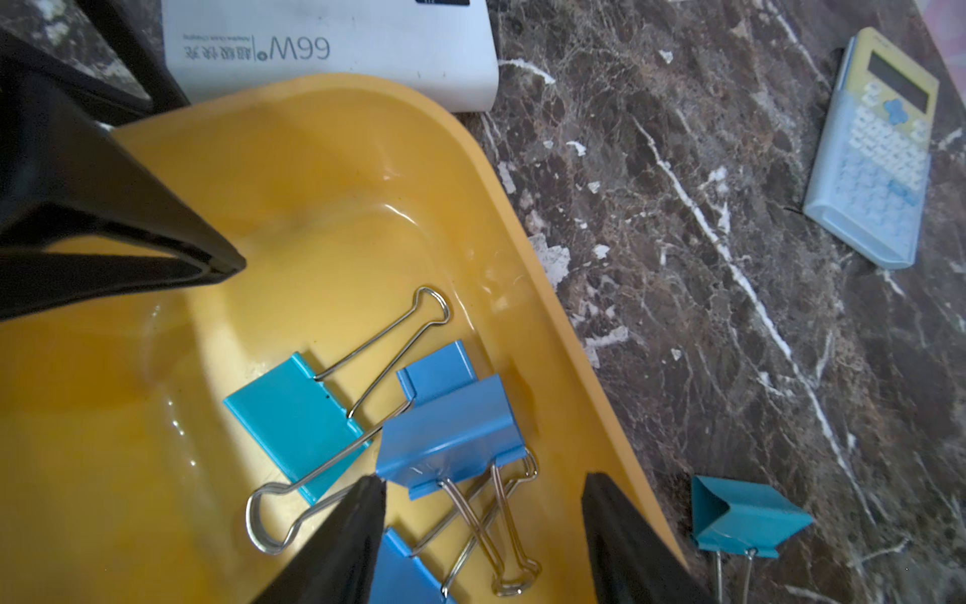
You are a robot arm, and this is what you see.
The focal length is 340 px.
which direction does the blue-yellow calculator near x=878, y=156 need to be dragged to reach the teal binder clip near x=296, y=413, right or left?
left
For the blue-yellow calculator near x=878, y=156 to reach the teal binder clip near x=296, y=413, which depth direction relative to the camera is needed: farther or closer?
closer
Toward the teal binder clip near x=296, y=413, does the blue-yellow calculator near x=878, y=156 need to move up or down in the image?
down
